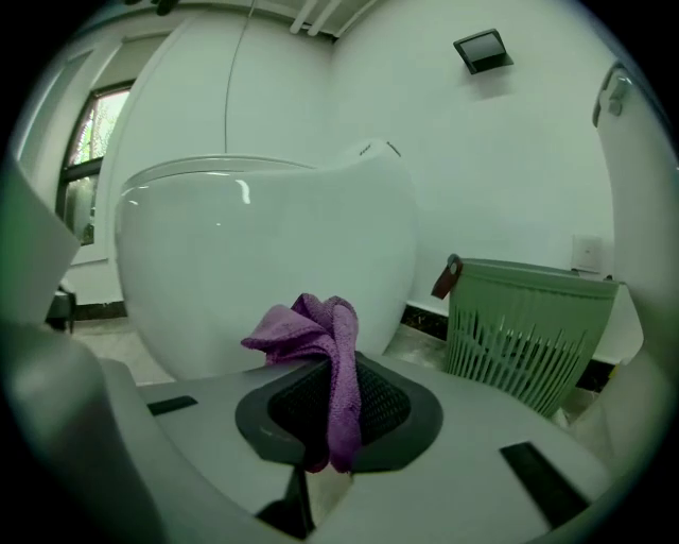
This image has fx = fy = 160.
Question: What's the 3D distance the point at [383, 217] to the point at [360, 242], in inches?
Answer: around 2.7 inches

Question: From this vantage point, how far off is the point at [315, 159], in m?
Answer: around 1.017 meters

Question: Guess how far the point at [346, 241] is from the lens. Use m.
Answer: around 0.223 meters

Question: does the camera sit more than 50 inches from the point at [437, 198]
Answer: nope

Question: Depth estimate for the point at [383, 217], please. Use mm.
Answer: around 257 millimeters

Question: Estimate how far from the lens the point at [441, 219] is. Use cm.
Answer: around 49.3 centimeters

